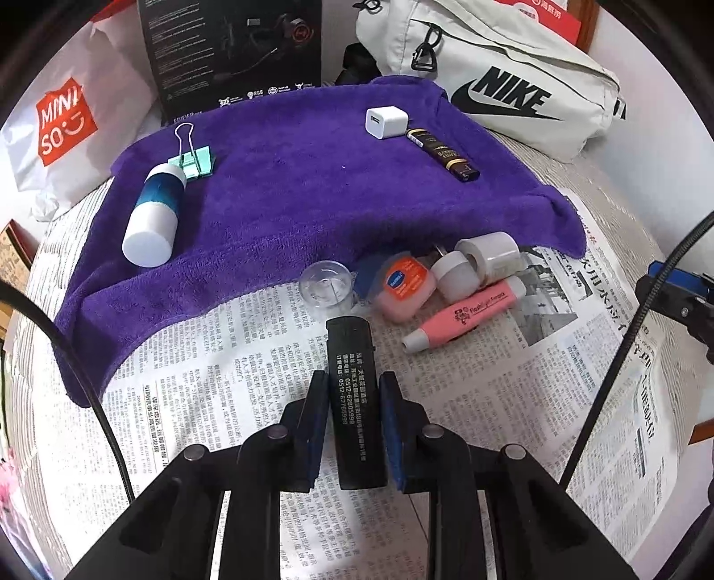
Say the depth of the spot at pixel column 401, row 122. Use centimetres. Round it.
20 centimetres
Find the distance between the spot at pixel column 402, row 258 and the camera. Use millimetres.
136 millimetres
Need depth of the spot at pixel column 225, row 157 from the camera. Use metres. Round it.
0.20 metres
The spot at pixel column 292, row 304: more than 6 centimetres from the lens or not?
yep
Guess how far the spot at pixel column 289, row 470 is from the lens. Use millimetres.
64 millimetres
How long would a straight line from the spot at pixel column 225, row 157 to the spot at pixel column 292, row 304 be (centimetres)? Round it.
17 centimetres
